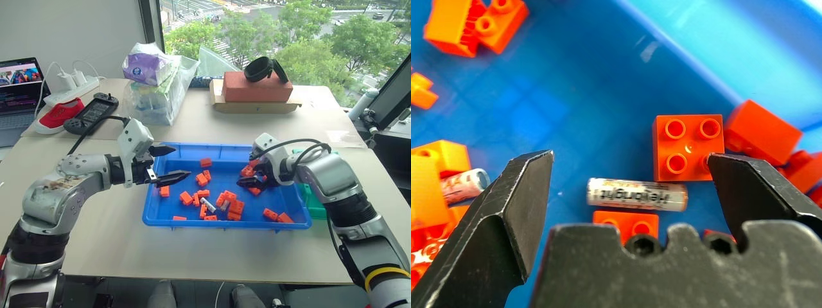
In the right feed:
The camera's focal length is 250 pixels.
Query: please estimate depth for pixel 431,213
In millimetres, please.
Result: 104 mm.
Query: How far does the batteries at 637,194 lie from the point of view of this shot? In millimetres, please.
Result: 118 mm.
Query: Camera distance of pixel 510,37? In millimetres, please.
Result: 145 mm.
